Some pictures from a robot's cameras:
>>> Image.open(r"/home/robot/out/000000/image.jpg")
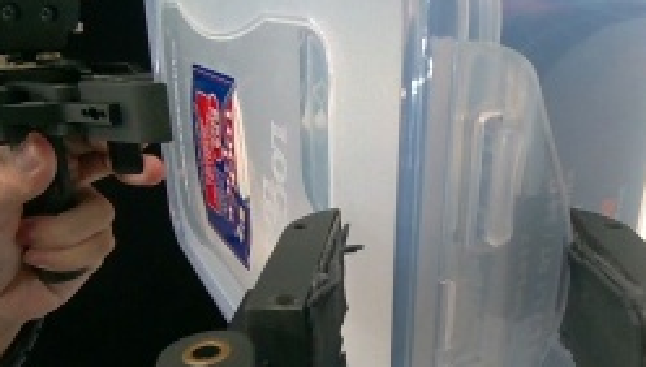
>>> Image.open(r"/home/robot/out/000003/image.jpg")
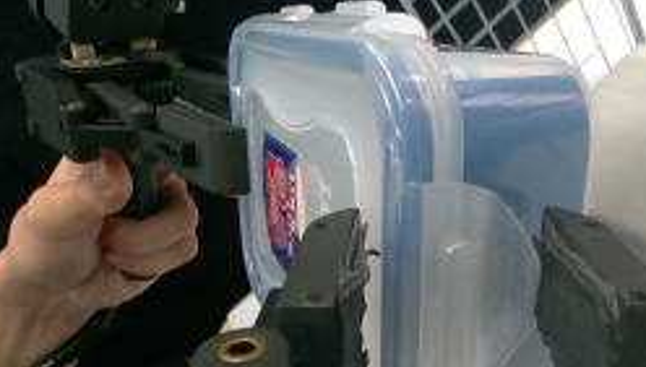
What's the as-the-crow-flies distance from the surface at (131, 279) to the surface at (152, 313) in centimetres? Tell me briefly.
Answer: About 112.6 centimetres, straight-line.
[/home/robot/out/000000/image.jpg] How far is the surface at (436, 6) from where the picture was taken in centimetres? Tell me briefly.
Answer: Depth: 8.1 centimetres.
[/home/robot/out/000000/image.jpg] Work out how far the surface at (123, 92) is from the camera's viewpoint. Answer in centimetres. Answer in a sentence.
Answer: It's 23.4 centimetres away.
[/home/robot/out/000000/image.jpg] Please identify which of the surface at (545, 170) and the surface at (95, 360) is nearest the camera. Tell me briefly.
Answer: Closer: the surface at (545, 170)
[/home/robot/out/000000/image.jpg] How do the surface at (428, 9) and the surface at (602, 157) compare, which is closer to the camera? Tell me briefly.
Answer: Going with the surface at (428, 9).
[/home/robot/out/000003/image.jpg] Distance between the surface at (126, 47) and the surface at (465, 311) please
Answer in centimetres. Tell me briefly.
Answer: roughly 22.5 centimetres
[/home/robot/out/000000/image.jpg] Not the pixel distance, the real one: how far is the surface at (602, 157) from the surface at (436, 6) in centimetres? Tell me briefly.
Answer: About 7.3 centimetres, straight-line.
